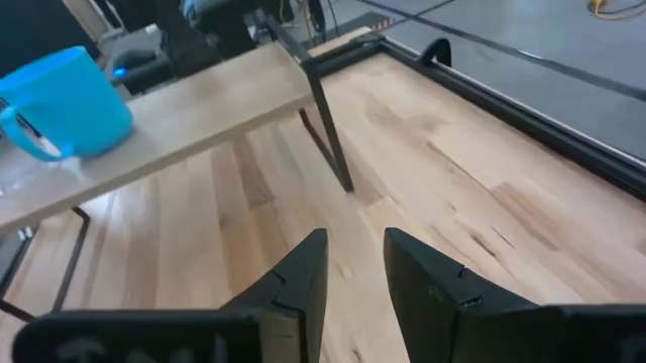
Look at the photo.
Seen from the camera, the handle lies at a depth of 27.4 cm.
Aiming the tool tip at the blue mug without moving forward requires 25.4 cm left and 2.9 cm up.
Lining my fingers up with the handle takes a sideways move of 27.2 cm left.
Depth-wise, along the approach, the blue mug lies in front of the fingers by 21.1 cm.
